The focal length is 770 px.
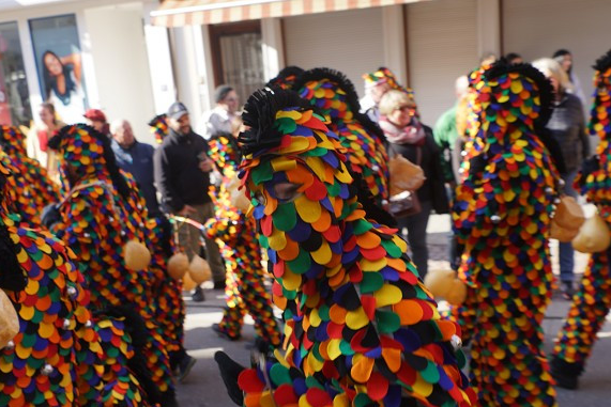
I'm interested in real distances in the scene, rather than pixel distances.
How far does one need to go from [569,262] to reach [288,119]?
4.96 meters

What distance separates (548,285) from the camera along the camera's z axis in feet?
11.9

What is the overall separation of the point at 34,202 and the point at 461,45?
24.4 ft

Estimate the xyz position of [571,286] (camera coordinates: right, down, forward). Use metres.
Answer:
(2.16, 0.68, 6.19)

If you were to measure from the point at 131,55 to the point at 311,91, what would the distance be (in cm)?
1002

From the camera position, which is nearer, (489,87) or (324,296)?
(324,296)

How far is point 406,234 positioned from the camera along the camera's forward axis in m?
5.92

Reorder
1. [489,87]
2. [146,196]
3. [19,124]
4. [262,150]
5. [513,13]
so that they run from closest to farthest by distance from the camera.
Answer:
[262,150]
[489,87]
[146,196]
[513,13]
[19,124]

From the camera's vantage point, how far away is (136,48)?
1357 cm

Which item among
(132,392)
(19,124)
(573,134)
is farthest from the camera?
(19,124)

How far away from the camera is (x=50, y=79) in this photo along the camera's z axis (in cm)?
1305

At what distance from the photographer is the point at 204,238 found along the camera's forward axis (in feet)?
24.2

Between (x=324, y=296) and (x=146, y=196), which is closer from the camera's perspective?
(x=324, y=296)

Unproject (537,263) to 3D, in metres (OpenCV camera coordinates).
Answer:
(1.09, 0.28, 3.60)

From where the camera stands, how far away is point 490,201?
11.5 ft

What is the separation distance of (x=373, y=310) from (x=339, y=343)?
11cm

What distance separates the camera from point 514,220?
3532 mm

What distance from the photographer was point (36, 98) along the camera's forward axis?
1328cm

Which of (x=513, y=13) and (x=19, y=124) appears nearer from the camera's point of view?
(x=513, y=13)

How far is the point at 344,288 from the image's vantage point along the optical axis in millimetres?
1761

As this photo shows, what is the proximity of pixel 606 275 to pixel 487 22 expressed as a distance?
21.4 feet

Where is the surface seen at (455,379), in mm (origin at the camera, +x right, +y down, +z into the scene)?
(350, 413, 1773)

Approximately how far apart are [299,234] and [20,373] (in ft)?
3.56
